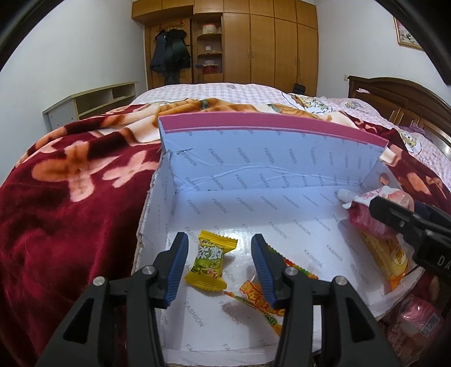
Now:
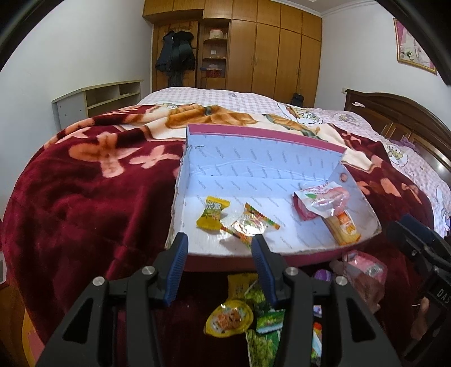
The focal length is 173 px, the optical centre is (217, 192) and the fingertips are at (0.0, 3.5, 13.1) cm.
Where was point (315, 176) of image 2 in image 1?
[349, 179]
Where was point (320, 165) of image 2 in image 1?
[357, 164]
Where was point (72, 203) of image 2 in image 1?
[30, 245]
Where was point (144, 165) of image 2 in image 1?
[116, 182]
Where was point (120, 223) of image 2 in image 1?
[79, 278]
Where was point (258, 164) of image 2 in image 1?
[276, 169]
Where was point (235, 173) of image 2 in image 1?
[243, 185]
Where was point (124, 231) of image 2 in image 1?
[84, 286]
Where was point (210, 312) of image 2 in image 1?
out of view
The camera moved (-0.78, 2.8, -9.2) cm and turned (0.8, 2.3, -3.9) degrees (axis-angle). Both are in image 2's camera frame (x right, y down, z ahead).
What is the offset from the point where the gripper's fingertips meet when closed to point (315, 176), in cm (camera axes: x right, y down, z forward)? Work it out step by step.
In image 1: (349, 179)
Lens distortion: too large to triangulate
Depth by eye ~ 29.3 cm
Right of the camera ~ 18.7 cm
Down from the camera ~ -3.1 cm
Offset = (right, down, depth) - fingertips = (18.7, -3.1, 29.3) - (0.0, 3.5, 13.1) = (18.7, -6.6, 16.2) cm
Between the fingers? no
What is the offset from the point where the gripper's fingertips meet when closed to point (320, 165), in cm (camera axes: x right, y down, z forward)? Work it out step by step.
In image 1: (357, 164)
Lens distortion: too large to triangulate
Depth by eye ~ 27.1 cm
Right of the camera ~ 18.6 cm
Down from the camera ~ -5.0 cm
Offset = (right, down, depth) - fingertips = (18.6, -5.0, 27.1) - (0.0, 3.5, 13.1) = (18.6, -8.5, 14.0) cm
Between the fingers? no
